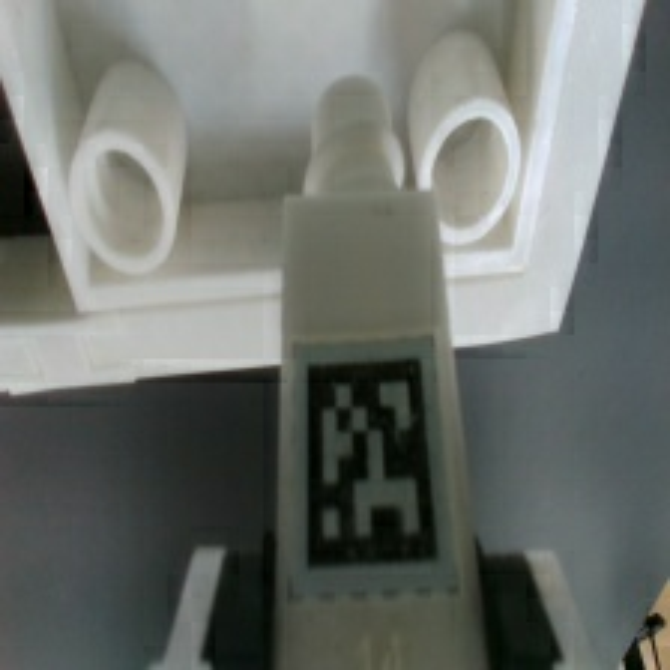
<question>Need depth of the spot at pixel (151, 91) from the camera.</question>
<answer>16.4 centimeters.</answer>
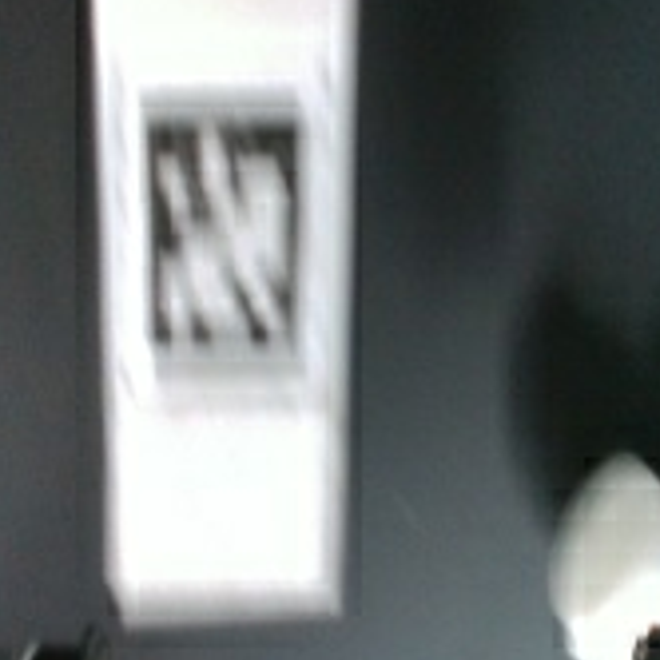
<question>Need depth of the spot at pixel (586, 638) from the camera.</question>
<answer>10.7 centimeters.</answer>
